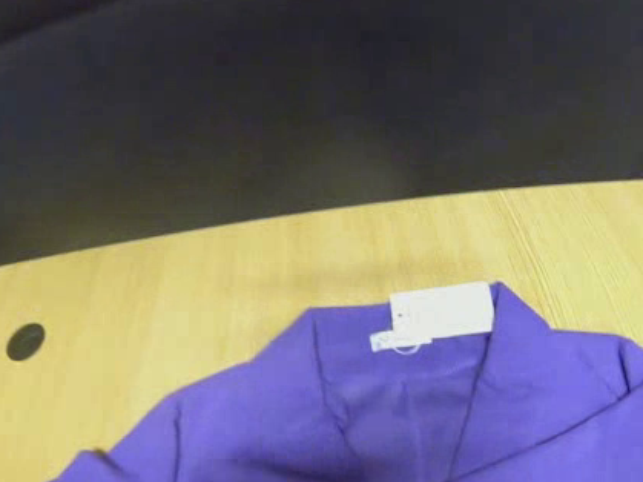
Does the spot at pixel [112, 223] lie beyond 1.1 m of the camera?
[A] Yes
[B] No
[B] No
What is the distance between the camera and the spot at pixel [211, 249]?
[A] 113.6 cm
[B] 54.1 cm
[B] 54.1 cm
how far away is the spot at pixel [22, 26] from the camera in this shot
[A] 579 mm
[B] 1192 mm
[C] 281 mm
[C] 281 mm
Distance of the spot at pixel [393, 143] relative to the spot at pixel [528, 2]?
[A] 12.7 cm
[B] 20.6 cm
[B] 20.6 cm
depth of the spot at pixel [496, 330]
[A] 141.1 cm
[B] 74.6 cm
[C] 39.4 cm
[C] 39.4 cm
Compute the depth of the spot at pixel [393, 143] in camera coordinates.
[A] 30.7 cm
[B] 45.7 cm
[B] 45.7 cm
